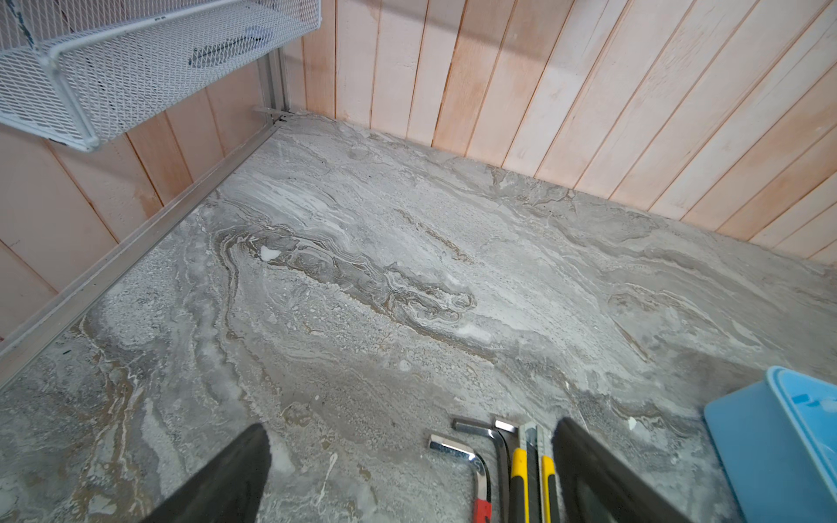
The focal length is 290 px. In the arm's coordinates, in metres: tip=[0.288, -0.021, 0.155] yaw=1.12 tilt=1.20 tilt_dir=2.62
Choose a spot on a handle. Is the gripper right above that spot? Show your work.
Handle: pixel (518, 507)
Spot straight below the gripper: (370, 500)
Offset right in the image ≈ 0.101 m
Offset up in the image ≈ -0.004 m
Image right, in the arm's axes = (cos(yaw), sin(yaw)) = (cos(1.12), sin(1.12)) = (0.436, 0.900)
Image up, in the arm's axes = (-sin(yaw), cos(yaw)) = (-0.900, 0.436)
Move = offset right × image right + offset up × image up = 0.101 × (0.436, 0.900) + (-0.004) × (-0.900, 0.436) = (0.048, 0.089) m
Goal = tip + move = (0.288, -0.021) + (0.048, 0.089) = (0.336, 0.068) m
Distance to move = √(0.048² + 0.089²) = 0.101 m
Lined up (within 0.02 m)? 0.101 ≥ 0.02, so no
